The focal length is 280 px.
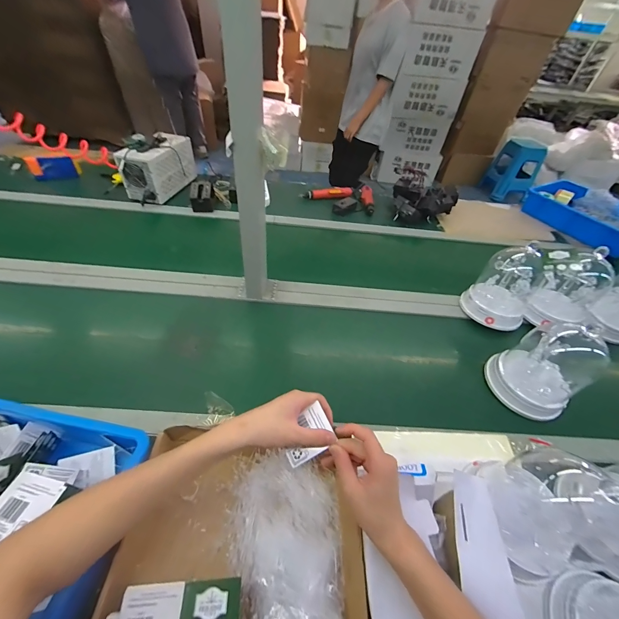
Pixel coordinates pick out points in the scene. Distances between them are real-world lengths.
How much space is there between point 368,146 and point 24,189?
5.673 ft

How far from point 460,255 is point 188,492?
1089 mm

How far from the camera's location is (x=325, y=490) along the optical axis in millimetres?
441

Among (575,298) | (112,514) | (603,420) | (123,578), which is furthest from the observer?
(603,420)

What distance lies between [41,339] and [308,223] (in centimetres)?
128.8

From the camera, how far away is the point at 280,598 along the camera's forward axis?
13.77 inches

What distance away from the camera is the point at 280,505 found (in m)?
0.42

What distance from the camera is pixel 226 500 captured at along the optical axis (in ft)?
1.39

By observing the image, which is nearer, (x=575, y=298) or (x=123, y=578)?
(x=123, y=578)

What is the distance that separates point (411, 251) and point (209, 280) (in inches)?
31.55

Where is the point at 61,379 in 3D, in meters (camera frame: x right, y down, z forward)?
(-1.158, 0.327, 1.325)

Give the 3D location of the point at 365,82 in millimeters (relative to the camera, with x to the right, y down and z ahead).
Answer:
(308, -1255, 1565)

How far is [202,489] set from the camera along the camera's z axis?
43.0 centimetres

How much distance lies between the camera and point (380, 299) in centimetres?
75.5

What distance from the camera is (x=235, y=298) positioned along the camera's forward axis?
0.73 metres

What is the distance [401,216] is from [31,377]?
1.75 m

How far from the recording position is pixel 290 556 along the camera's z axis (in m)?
0.37

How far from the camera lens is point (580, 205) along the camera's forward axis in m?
1.18

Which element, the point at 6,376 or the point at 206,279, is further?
the point at 6,376

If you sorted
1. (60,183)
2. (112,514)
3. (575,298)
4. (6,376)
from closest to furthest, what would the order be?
(112,514) → (575,298) → (60,183) → (6,376)

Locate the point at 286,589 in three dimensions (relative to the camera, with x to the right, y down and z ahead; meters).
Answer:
(-0.029, 0.349, 0.353)

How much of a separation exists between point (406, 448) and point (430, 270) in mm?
816
